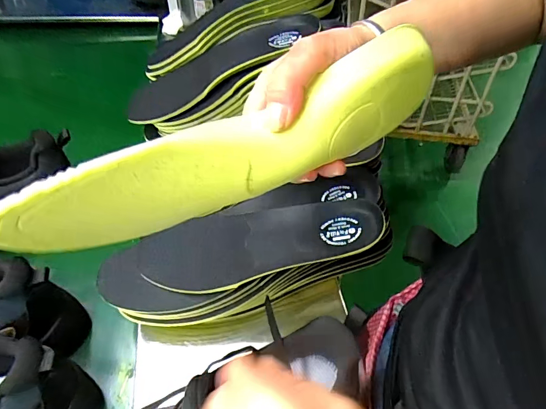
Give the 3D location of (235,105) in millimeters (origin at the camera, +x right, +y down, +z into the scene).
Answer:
(-46, -124, 483)

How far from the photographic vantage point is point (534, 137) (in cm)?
16.6

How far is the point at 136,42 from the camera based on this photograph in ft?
3.459

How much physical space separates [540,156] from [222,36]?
47.7cm

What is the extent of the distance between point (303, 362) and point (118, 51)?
1016mm

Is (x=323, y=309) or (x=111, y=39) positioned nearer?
(x=323, y=309)

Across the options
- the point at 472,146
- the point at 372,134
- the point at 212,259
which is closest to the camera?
the point at 372,134

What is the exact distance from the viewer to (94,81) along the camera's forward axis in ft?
3.705

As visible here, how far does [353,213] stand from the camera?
0.396 meters

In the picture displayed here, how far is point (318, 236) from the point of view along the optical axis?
39.3 centimetres

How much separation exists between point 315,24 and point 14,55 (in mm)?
960

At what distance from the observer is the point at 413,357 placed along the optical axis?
11.09 inches

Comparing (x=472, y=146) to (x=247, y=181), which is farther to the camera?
(x=472, y=146)

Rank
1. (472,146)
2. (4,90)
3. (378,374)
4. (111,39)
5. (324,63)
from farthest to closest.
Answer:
(472,146), (111,39), (4,90), (378,374), (324,63)

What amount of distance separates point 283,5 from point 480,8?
31.7cm

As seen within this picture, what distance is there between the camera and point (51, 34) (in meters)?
1.063

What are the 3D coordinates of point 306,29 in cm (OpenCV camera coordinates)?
(4.4, -22.1, 47.9)

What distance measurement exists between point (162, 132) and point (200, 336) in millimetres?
273

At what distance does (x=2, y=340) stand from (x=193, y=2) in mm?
794

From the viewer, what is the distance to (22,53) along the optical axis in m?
1.072

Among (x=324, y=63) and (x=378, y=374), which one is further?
(x=378, y=374)

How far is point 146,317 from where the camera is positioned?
16.00 inches

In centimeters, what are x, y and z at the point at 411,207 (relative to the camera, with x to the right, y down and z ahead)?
(56.7, 1.1, 150.9)
